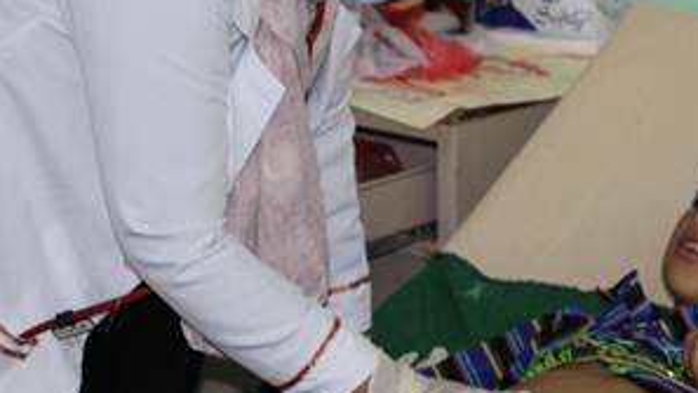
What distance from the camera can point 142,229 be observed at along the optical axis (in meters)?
1.85

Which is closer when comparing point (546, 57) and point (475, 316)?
point (475, 316)

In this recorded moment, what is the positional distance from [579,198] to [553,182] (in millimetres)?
50

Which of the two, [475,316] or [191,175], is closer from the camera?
[191,175]

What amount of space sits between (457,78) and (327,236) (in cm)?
83

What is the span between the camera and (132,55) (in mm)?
1780

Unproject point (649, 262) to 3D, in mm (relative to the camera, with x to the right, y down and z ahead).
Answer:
(425, 93, 2678)

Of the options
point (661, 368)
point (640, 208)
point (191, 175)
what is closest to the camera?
point (191, 175)

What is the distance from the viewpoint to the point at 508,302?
264 cm

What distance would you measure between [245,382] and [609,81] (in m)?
0.73

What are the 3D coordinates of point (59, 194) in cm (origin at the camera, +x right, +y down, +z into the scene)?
(-31, 0, 202)

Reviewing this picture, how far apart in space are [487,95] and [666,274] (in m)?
0.63

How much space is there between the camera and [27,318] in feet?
6.70

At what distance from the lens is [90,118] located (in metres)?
1.90

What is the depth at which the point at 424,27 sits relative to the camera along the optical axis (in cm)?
330

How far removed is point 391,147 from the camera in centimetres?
303

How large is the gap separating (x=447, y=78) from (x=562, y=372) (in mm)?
872

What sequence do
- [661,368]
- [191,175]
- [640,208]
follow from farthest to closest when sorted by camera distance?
[640,208]
[661,368]
[191,175]

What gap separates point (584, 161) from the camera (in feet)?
9.34

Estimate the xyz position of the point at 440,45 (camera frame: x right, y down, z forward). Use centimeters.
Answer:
(15, -25, 313)

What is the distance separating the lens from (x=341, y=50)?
224cm

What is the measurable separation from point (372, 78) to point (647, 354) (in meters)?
0.90

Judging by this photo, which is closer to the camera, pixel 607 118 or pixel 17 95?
pixel 17 95
